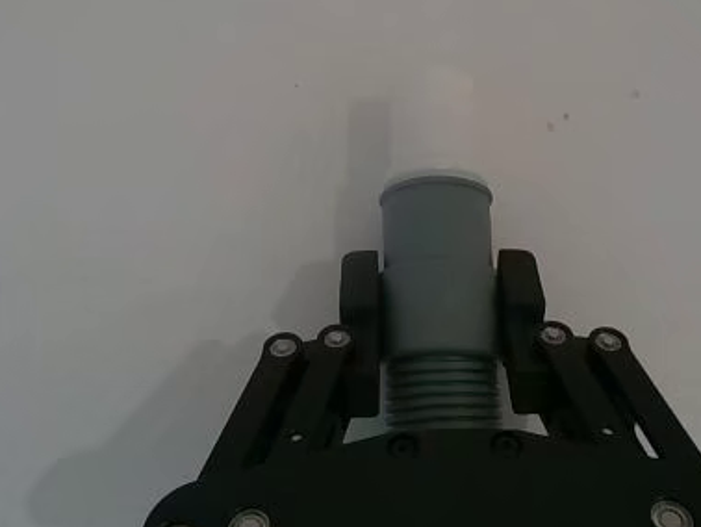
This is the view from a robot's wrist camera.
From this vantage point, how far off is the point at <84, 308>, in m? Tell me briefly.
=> I'd estimate 0.160 m.
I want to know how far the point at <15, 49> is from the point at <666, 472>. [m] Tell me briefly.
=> It comes to 0.163 m.
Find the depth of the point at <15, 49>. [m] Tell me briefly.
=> 0.174 m from the camera.
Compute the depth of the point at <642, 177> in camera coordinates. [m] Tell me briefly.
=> Roughly 0.178 m.
